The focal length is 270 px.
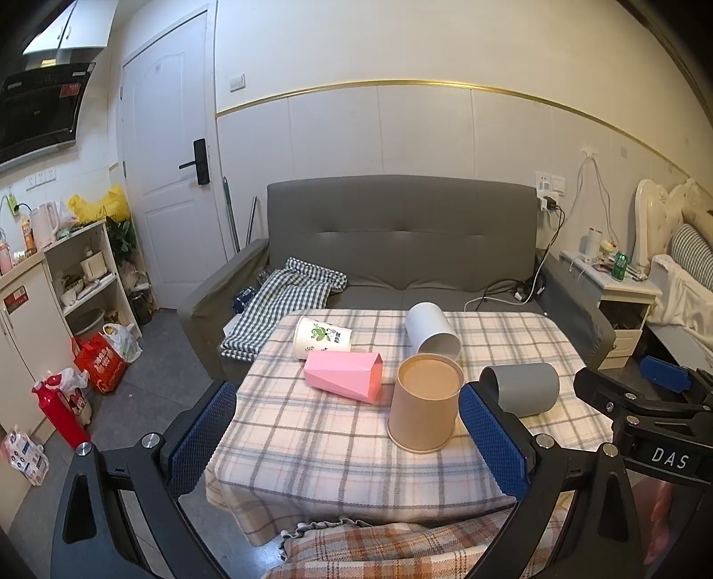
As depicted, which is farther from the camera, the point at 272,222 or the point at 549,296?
the point at 272,222

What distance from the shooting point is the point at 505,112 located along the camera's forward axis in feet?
2.592

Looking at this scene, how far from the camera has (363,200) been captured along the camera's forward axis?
3.351 feet

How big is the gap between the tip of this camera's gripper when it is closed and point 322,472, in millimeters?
198

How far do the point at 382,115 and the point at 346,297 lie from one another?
776 mm

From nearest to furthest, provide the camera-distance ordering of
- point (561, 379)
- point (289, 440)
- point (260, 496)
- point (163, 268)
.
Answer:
1. point (260, 496)
2. point (289, 440)
3. point (561, 379)
4. point (163, 268)

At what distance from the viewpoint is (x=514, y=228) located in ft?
3.007

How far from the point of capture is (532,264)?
0.941 meters

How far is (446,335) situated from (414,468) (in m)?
0.200

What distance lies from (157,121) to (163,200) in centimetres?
51.7

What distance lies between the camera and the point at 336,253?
3.632ft

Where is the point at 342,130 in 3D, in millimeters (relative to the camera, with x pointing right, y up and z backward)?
(-17, 736, -986)

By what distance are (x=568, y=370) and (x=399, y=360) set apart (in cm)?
30.4

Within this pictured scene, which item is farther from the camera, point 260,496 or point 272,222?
point 272,222

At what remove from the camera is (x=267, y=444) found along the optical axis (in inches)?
11.53

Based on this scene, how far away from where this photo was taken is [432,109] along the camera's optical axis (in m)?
0.868

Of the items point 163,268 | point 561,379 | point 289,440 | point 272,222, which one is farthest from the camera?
point 163,268

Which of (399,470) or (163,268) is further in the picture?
(163,268)

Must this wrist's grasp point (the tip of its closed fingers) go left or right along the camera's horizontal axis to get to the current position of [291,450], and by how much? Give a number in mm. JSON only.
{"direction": "left", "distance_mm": 64}

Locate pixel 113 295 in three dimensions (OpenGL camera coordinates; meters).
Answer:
(-1.510, 0.063, -1.298)

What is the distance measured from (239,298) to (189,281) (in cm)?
84.5

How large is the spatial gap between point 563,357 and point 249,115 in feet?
4.746

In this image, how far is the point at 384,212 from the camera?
101.9cm

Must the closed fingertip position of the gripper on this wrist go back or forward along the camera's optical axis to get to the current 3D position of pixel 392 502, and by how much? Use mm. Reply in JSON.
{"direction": "forward", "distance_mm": 90}

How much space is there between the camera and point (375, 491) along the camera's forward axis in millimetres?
235

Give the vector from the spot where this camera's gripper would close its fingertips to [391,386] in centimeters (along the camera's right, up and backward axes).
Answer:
(6.4, -8.0, -24.3)

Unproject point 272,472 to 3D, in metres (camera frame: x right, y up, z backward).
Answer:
(-0.082, -0.187, -0.258)
